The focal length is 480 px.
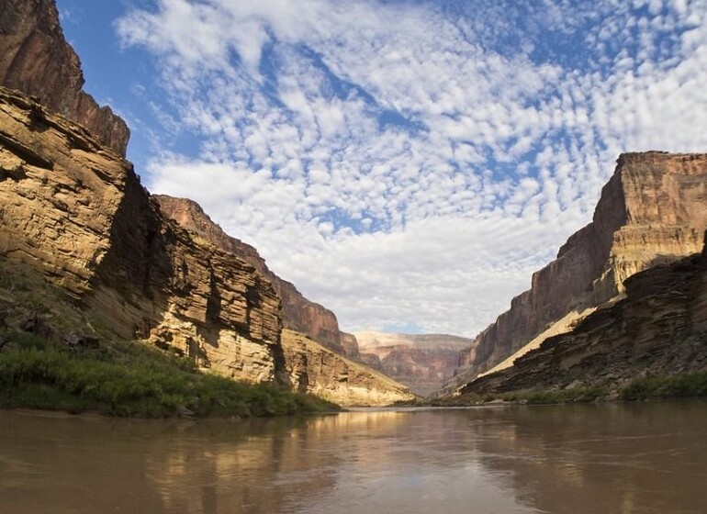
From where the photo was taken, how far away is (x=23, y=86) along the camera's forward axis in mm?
48344

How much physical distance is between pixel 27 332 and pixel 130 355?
7248mm

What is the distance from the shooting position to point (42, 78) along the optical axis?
5225 cm

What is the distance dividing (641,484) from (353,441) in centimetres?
795

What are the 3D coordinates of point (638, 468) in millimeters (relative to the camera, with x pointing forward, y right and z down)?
(6062, 3610, 2680)

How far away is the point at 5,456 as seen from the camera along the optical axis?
5848 millimetres

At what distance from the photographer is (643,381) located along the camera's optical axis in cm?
3042

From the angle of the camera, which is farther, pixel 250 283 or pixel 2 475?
pixel 250 283

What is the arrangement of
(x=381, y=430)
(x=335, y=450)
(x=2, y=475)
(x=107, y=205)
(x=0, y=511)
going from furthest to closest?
(x=107, y=205)
(x=381, y=430)
(x=335, y=450)
(x=2, y=475)
(x=0, y=511)

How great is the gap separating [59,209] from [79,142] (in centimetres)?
505

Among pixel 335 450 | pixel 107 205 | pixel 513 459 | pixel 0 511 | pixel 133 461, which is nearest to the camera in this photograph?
pixel 0 511

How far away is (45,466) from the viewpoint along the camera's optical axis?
5559mm

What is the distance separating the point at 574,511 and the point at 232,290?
47.6 metres

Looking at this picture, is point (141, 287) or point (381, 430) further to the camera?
point (141, 287)

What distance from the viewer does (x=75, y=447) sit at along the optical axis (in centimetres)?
718

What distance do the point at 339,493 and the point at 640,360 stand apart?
45.2 m

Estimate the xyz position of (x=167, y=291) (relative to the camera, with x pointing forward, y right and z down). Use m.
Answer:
(37.97, -14.75, 2.73)

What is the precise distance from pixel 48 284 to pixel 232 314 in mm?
27323

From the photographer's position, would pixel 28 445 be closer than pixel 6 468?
No

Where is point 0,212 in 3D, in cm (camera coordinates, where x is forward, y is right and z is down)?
(2150, -1585, -200)

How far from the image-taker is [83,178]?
1056 inches

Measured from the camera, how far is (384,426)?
19.6 m

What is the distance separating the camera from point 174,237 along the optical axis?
41.7m
